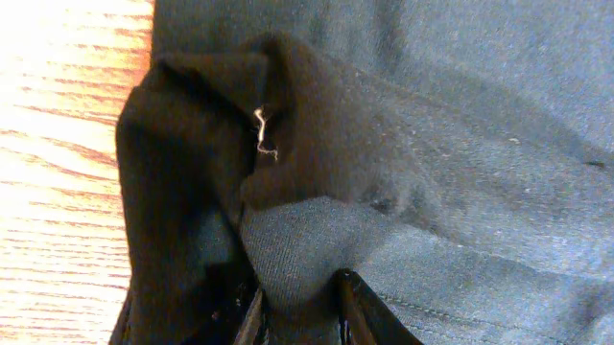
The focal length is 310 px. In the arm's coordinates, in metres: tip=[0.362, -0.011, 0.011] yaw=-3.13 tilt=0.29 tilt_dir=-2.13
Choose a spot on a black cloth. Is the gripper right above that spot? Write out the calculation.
Black cloth: pixel (418, 147)
Going straight down, the gripper lands at: (297, 254)
Offset right in the image ≈ 0.041 m
Offset up in the image ≈ 0.041 m
Image right, in the arm's axes = (cos(yaw), sin(yaw)) = (cos(-3.13), sin(-3.13)) = (-1.000, -0.012)
Image up, in the arm's axes = (-sin(yaw), cos(yaw)) = (0.012, -1.000)
Move = offset right · image right + offset up · image up = 0.041 · (-1.000, -0.012) + 0.041 · (0.012, -1.000) = (-0.041, -0.041) m
New position = tip + move = (0.362, -0.011) + (-0.041, -0.041) = (0.321, -0.052) m
Length of the move = √((-0.041)² + (-0.041)²) = 0.058 m
Lined up (within 0.02 m)? 0.058 ≥ 0.02, so no
